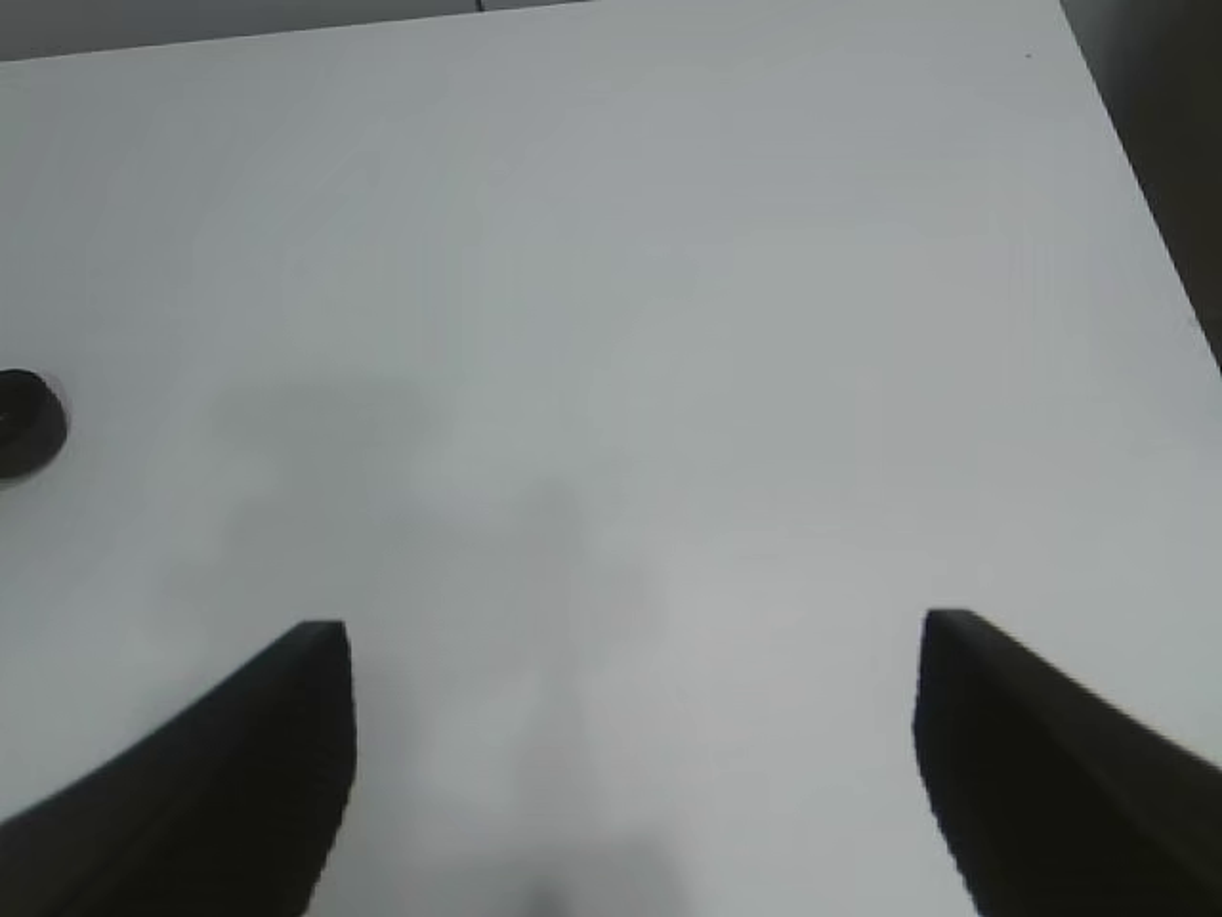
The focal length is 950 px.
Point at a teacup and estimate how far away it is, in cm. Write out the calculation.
Location: (21, 421)
Opposite edges: (34, 373), (34, 470)
Size in the image = 470 - 373 = 97 px
Real size: about 4.5 cm
Depth = focal length * real size / size in the image = 950 * 4.5 / 97 = 44.1 cm
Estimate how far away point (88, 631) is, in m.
0.39
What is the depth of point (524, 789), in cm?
34.9
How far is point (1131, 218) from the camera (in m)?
0.49
